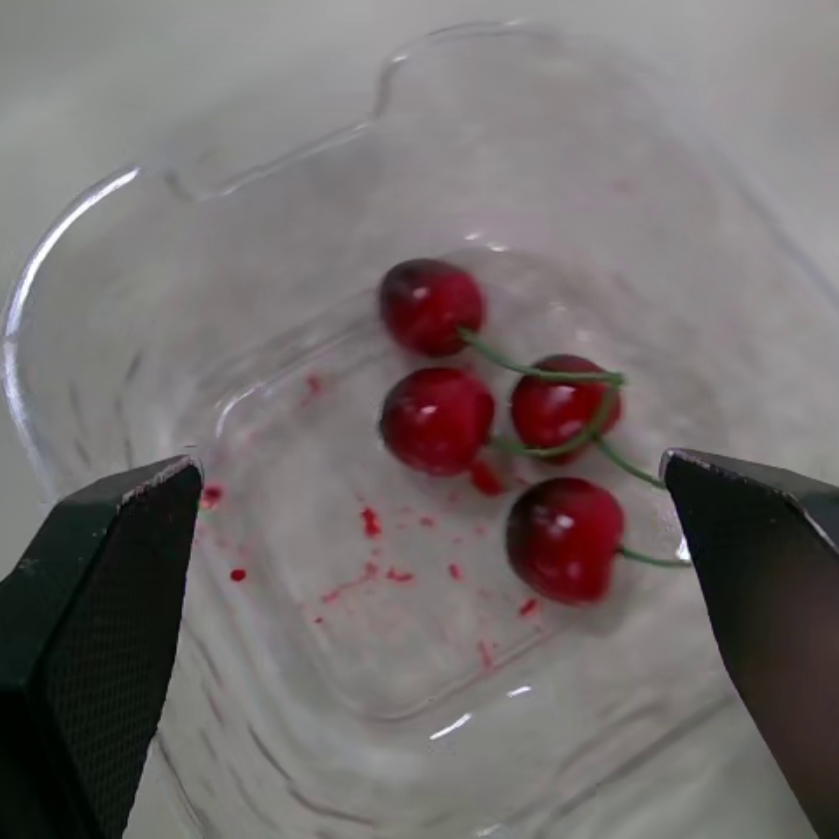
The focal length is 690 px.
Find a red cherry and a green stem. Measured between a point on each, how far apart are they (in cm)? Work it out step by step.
Red cherry: at (429, 298), depth ~ 18.5 cm
Green stem: at (607, 450), depth ~ 19.1 cm
Difference across the image ~ 6.5 cm
Depth difference = 19.1 - 18.5 = 0.6 cm
Total distance = sqrt(difference across the image**2 + depth difference**2) = sqrt(6.5**2 + 0.6**2) = 6.5 cm
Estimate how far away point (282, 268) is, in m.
0.22
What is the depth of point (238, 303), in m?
0.21
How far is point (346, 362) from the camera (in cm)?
20.3
